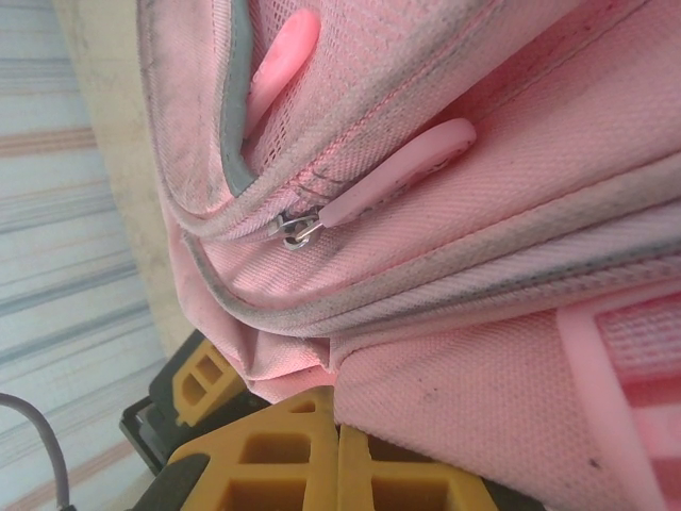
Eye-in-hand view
1. i need the depth for point (x=494, y=494)
Answer in centimeters.
5.4 cm
2. What is the depth value of point (x=428, y=421) in centimeters?
6.1 cm
3. Please report the distance between the lens and point (x=45, y=375). Answer in centimeters.
63.9 cm
4. Which one is deeper in the image, point (x=148, y=440) or point (x=108, y=336)?
Point (x=108, y=336)
5. Is point (x=135, y=159) farther from the camera than point (x=144, y=319), or is it the other way around?
Point (x=144, y=319)
6. Q: distance between point (x=148, y=440) and point (x=108, y=336) in centimeters?
59.6 cm
